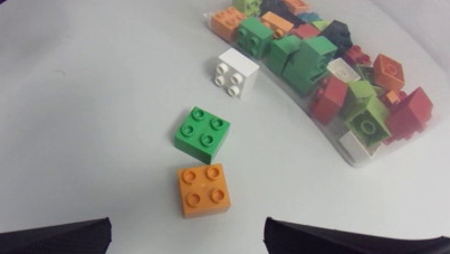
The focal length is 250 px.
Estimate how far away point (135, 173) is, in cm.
19.3
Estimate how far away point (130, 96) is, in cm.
22.3
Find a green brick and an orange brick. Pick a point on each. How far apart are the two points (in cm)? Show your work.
Green brick: pixel (199, 137), depth: about 18.5 cm
Orange brick: pixel (202, 179), depth: about 17.2 cm
Difference across the image: about 3.0 cm
Depth difference = 18.5 - 17.2 = 1.3 cm
Straight-line distance = sqrt(difference across the image^2 + depth difference^2) = sqrt(3.0^2 + 1.3^2) = 3.3 cm
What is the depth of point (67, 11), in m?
0.291
